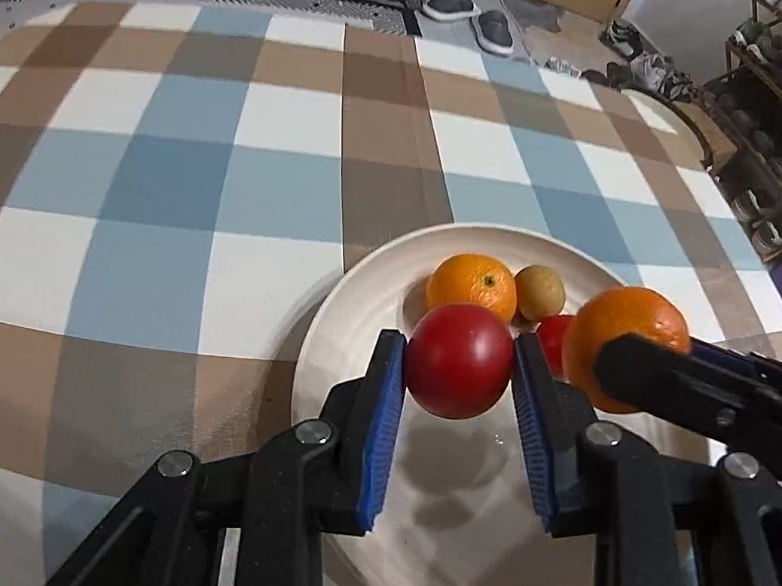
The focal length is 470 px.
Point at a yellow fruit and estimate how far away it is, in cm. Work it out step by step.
Pixel: (540, 287)
Edges: (537, 264), (543, 319)
Size in pixels = √((543 − 537)² + (319 − 264)²) = 55 px
Physical size ≈ 2.7 cm
Distance = focal length × physical size ÷ size in pixels = 470 × 2.7 ÷ 55 = 23.1 cm
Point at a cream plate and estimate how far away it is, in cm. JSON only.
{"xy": [456, 553], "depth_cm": 14.7}
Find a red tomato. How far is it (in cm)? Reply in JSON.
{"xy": [461, 349], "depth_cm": 11.1}
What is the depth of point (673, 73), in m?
1.74
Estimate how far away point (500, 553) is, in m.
0.15
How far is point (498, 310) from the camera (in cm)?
19.7
